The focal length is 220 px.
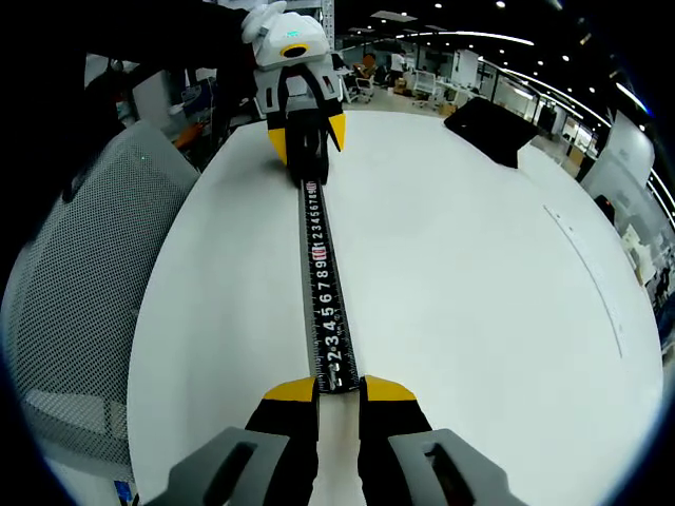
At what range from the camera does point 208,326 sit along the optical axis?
0.482 ft

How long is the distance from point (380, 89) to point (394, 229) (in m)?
5.456

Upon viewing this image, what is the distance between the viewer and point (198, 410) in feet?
0.353

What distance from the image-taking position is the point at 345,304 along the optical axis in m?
0.158

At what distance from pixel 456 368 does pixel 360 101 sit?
4.273 m

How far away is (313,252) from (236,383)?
0.115 meters

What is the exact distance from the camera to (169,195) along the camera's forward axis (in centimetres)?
25.9

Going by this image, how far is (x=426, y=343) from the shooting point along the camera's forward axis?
13.7cm

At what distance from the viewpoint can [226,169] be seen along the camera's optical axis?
0.305m

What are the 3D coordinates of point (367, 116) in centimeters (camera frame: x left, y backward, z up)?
(-6.7, -46.2, 37.6)

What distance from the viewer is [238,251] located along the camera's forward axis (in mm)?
192

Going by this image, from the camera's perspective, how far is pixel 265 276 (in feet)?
0.572

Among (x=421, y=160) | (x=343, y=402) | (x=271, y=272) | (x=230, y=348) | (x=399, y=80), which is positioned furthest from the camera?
(x=399, y=80)

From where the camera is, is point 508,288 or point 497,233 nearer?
point 508,288

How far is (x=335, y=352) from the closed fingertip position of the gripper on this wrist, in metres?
0.013

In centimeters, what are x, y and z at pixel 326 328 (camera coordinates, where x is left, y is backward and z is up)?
(0.9, -13.9, -3.9)

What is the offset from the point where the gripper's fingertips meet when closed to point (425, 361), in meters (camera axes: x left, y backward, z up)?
(-0.051, -0.004, 0.001)

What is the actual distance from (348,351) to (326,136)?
0.233 meters

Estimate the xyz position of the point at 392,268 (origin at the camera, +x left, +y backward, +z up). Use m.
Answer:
(-0.042, -0.176, -0.001)

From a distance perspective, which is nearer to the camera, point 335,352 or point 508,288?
point 335,352

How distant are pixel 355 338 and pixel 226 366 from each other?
9.3 cm

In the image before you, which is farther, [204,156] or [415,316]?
[204,156]

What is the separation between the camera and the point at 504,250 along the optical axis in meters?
0.181

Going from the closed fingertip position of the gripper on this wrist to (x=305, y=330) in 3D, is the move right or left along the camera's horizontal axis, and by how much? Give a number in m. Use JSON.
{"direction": "left", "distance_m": 0.028}

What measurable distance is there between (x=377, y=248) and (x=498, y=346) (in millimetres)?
129

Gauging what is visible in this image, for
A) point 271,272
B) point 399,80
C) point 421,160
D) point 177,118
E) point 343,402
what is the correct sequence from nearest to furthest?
point 343,402
point 271,272
point 421,160
point 177,118
point 399,80

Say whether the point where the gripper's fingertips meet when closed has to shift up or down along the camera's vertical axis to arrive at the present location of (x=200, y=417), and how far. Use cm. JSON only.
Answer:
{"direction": "down", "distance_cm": 4.1}
